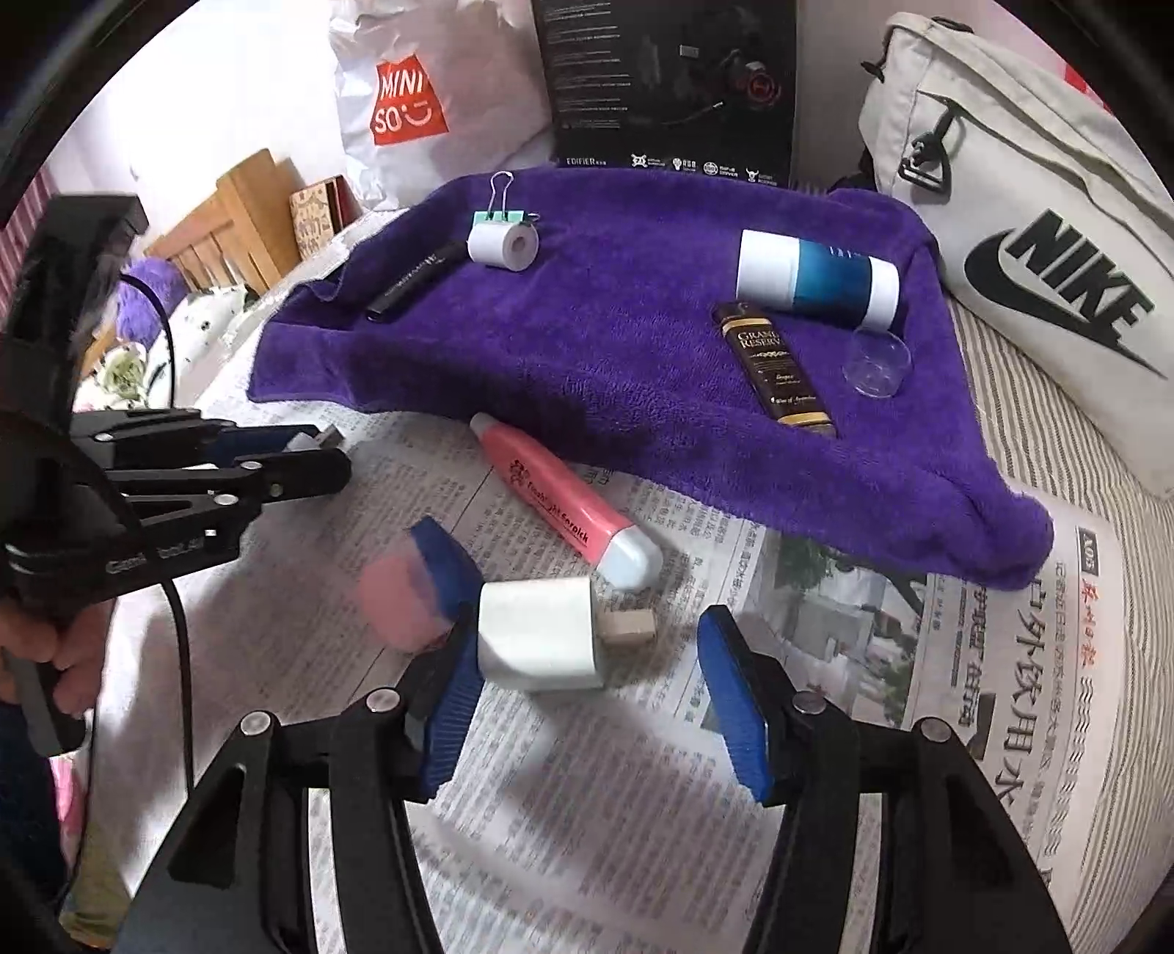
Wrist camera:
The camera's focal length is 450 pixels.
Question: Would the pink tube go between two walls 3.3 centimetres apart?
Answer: Yep

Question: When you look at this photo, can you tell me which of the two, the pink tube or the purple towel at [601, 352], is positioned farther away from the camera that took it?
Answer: The purple towel

